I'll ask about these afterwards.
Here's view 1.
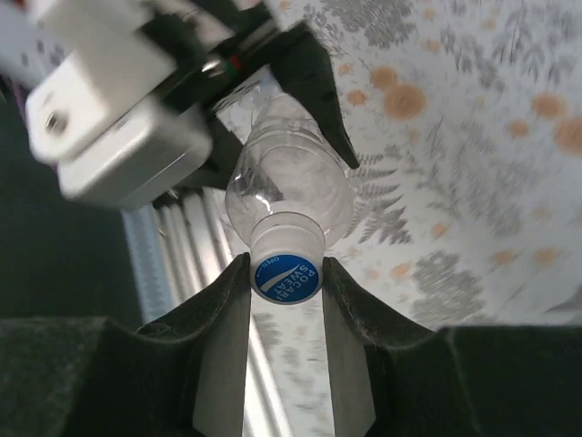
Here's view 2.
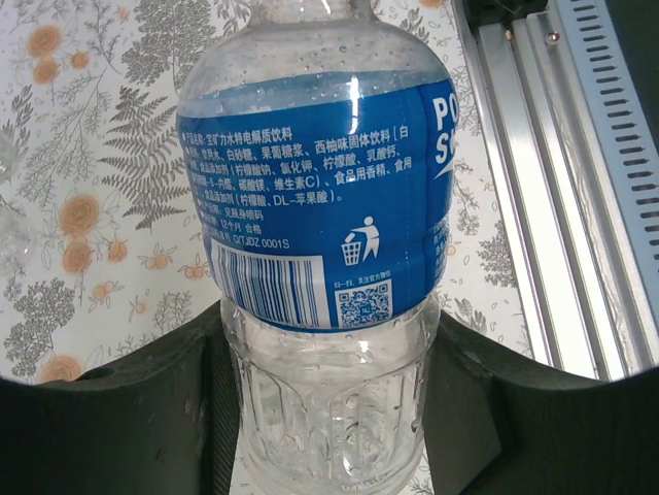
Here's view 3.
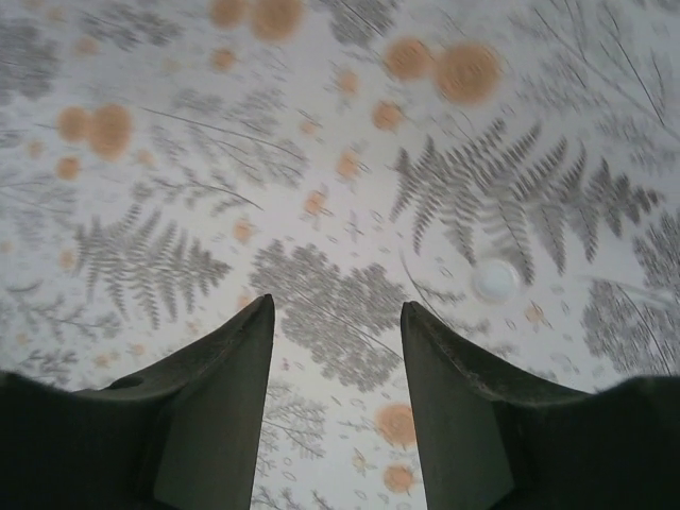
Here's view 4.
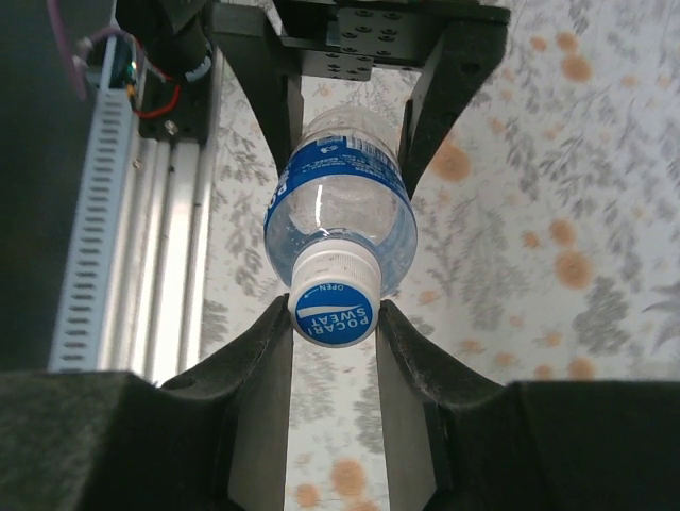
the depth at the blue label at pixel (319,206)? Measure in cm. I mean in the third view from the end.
7.0
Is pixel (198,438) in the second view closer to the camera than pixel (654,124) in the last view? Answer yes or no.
yes
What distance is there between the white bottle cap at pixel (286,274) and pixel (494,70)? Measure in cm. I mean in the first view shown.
39.3
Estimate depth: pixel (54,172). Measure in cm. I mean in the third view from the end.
38.9
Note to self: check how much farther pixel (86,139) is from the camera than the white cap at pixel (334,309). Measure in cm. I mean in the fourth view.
30.5
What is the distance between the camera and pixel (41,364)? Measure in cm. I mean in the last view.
37.1
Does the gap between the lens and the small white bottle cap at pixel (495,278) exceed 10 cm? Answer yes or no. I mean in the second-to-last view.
yes
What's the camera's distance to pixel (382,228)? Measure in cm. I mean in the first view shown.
37.9
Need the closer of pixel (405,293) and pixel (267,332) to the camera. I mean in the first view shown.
pixel (267,332)
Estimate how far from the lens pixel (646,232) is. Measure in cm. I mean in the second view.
30.6
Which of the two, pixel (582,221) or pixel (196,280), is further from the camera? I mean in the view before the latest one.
pixel (196,280)
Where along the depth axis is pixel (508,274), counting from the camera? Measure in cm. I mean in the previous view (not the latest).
26.4
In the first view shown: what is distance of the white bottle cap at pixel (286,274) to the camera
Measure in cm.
12.0
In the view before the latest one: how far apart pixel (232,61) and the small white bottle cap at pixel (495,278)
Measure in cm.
25.0
